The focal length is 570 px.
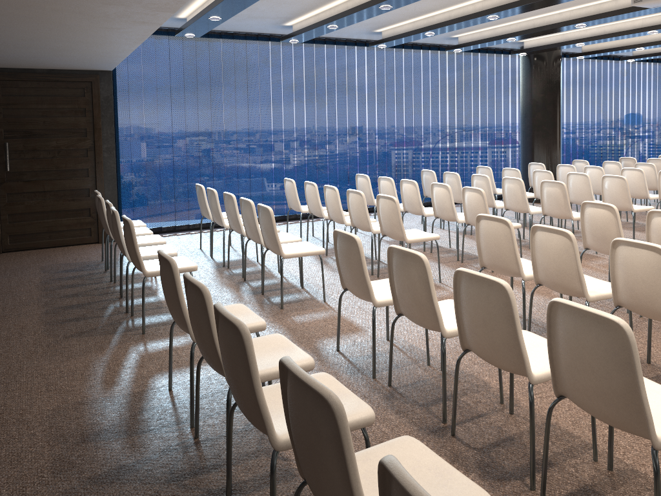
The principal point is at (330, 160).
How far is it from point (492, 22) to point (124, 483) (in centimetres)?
793

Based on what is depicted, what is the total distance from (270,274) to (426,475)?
4446 mm

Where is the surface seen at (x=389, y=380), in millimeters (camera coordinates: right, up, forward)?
(357, -1328, 3415)

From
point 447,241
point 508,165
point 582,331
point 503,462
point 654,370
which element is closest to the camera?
point 582,331

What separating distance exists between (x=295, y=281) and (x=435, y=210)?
2093mm

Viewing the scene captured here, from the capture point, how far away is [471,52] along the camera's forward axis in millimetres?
11516

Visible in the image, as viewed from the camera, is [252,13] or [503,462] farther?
[252,13]

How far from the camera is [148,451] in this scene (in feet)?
9.09

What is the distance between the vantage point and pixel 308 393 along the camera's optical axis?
4.98 ft

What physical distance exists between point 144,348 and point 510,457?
2.63 m

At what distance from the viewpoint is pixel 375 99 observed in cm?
1038

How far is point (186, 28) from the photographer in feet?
24.3

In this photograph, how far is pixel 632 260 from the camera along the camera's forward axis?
3.20 meters

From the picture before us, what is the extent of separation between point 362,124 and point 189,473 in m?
8.02

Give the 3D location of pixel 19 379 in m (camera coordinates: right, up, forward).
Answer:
(-1.99, -1.40, 3.63)

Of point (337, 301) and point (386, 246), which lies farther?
point (386, 246)

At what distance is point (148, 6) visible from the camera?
4.02 meters

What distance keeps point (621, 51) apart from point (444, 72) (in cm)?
337

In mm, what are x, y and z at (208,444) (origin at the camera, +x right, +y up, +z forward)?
(-612, -1417, 2830)

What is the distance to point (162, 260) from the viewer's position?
3.15 m

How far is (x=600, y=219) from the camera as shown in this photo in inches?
188

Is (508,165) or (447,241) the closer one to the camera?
(447,241)

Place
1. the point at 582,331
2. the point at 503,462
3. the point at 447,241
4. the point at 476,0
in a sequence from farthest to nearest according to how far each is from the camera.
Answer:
the point at 447,241, the point at 476,0, the point at 503,462, the point at 582,331
